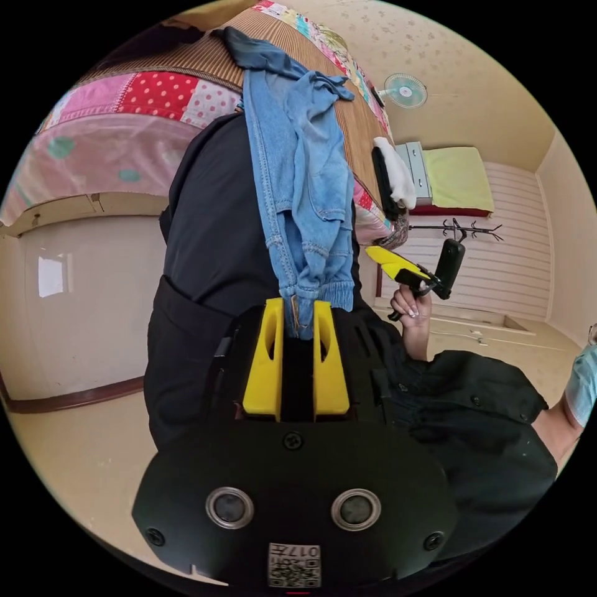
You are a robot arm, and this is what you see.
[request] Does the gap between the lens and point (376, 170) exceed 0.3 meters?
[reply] yes
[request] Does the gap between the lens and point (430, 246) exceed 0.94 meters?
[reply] yes
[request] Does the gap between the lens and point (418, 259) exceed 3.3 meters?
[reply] no
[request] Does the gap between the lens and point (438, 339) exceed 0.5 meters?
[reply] yes
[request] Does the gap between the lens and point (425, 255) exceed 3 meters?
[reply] no
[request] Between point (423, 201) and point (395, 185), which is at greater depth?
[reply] Point (423, 201) is the farther one.
